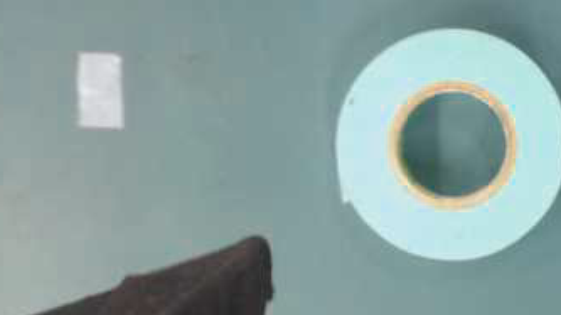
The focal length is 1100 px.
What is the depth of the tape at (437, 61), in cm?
25.2
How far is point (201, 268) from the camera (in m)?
0.137
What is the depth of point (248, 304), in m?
0.160
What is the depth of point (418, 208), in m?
0.253
